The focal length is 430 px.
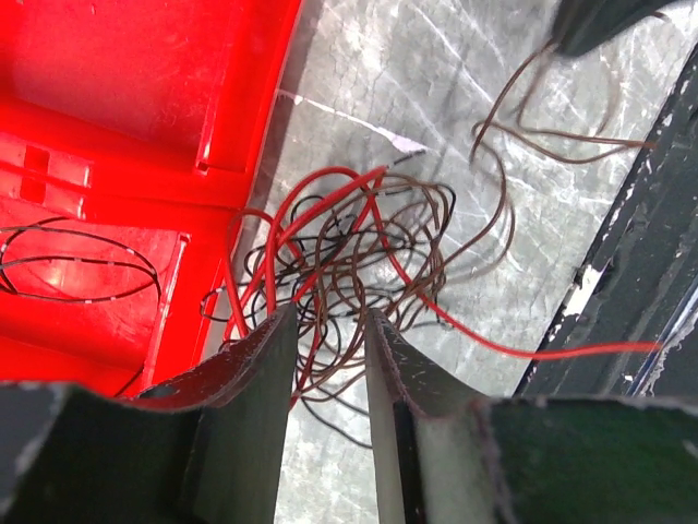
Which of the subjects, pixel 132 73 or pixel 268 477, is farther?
pixel 132 73

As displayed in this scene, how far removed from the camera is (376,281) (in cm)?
22.6

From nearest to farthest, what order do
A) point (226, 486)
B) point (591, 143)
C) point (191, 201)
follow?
point (226, 486) < point (191, 201) < point (591, 143)

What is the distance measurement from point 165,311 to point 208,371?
0.103 meters

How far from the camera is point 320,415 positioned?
0.807 feet

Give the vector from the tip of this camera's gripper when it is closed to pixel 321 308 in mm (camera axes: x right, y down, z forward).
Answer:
(-8, 5, 72)

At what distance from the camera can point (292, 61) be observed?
19.7 cm

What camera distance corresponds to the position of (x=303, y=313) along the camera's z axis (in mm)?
224

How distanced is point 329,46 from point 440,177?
0.265 ft

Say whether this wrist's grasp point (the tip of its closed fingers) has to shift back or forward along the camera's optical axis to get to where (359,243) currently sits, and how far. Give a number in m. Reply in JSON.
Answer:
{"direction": "forward", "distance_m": 0.070}

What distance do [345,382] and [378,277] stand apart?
0.210 feet

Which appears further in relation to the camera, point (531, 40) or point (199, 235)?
point (531, 40)

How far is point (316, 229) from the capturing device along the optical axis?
215 mm

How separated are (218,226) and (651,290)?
0.756ft

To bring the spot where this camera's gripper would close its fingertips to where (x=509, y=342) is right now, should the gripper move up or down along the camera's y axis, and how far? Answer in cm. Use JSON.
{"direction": "down", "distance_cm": 2.6}

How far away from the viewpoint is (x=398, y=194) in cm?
21.5

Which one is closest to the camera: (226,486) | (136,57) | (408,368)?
(226,486)

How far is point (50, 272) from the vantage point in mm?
214

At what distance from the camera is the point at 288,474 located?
0.256 metres

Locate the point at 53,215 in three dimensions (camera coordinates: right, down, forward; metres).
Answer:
(-0.143, -0.024, 0.205)

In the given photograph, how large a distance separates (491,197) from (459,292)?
5.2cm

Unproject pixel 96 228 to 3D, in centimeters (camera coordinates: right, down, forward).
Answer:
(-12.3, -1.8, 20.8)

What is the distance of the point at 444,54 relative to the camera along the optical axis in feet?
0.652

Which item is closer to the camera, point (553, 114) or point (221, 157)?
point (221, 157)

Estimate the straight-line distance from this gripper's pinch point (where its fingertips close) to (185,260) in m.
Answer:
0.067

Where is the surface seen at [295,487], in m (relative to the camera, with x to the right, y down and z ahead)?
(-0.032, 0.135, 0.258)

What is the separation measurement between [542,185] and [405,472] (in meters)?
0.198
